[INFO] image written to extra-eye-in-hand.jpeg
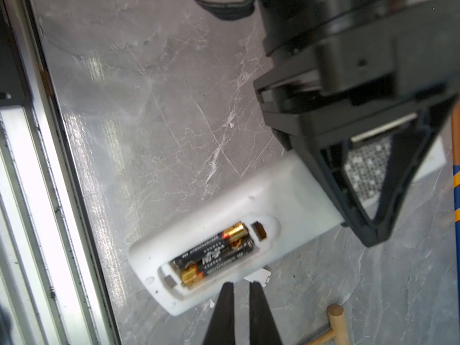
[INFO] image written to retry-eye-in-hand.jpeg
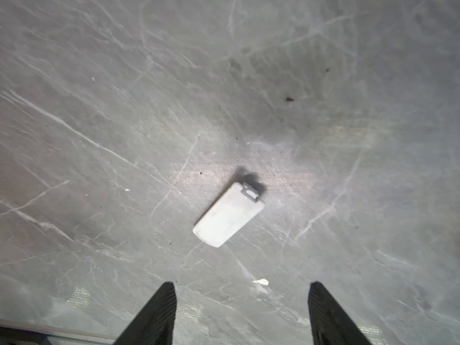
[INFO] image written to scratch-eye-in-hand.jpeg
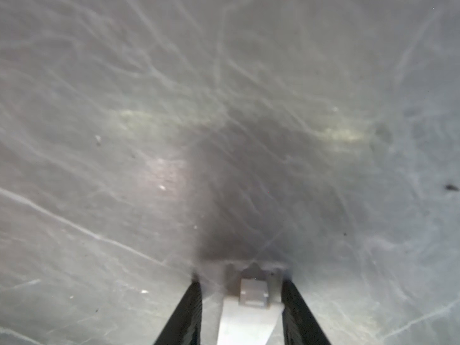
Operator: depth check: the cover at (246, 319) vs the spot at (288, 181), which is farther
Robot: The cover at (246, 319)
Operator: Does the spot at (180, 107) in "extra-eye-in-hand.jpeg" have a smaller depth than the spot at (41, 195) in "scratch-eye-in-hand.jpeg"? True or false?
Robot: False
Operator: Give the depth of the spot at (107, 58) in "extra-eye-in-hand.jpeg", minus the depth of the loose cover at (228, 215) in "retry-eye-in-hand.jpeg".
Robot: 121 millimetres
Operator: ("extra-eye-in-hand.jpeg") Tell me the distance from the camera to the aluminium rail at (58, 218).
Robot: About 269 millimetres
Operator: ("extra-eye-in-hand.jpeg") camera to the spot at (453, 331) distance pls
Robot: About 486 millimetres
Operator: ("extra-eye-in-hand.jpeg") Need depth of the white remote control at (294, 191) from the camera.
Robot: About 107 millimetres
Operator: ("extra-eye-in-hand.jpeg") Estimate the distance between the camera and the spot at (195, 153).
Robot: About 298 millimetres
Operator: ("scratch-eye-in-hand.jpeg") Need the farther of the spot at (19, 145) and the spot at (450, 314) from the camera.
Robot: The spot at (450, 314)
